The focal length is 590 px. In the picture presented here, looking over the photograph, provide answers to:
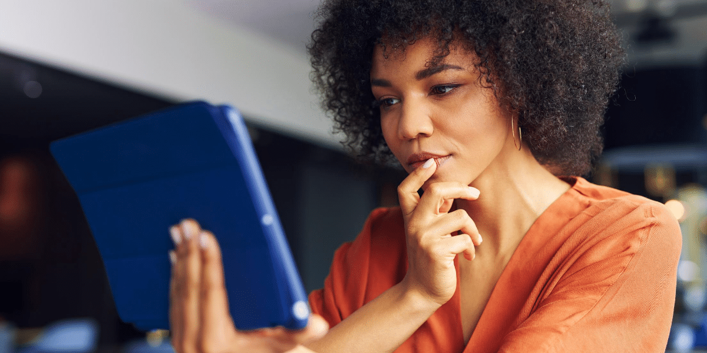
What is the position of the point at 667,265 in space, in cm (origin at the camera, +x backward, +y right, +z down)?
(-83, 45, 13)

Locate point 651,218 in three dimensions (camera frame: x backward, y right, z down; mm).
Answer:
(-854, 435, 61)

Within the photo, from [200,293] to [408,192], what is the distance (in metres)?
0.44

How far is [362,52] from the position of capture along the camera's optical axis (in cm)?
112

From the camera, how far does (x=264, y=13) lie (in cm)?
468

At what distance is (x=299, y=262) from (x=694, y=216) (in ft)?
15.6

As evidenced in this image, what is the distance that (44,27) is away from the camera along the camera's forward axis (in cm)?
347

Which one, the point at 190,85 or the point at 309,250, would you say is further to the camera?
the point at 309,250

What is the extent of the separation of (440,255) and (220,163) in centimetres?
41

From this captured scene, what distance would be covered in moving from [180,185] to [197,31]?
430cm

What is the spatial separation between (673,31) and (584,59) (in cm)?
378

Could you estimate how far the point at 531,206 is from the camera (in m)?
1.04

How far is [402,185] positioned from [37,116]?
446 cm

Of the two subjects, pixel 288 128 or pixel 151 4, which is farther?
pixel 288 128

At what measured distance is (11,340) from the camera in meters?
4.15

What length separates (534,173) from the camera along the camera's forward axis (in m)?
1.07

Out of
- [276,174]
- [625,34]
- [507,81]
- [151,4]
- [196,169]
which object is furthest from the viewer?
[276,174]

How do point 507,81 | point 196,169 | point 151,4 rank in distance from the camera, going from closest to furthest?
point 196,169, point 507,81, point 151,4

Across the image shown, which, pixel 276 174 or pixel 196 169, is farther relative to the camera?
pixel 276 174

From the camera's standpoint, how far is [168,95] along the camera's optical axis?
4270 millimetres

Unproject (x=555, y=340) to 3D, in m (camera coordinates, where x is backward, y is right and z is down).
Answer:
(-0.76, 0.26, 0.21)

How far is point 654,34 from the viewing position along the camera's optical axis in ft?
13.8

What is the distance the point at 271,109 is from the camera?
5348 millimetres
